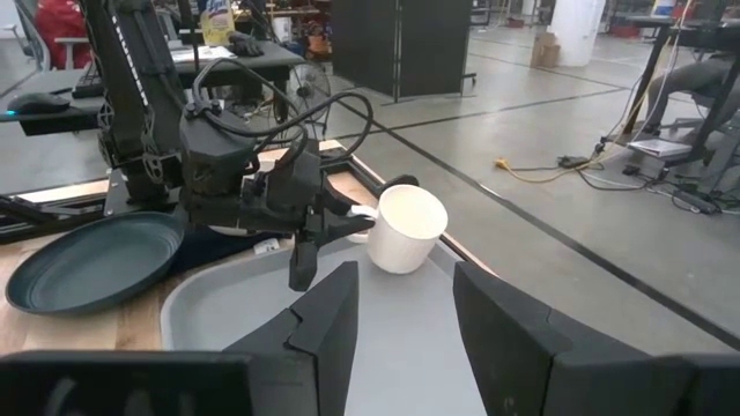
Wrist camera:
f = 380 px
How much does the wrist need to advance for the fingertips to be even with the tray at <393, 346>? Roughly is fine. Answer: 23 cm
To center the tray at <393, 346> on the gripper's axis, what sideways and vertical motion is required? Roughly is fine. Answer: 1 cm to the right and 22 cm down
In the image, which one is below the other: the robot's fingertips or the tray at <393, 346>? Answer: the tray at <393, 346>
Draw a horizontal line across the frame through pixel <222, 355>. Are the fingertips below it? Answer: no
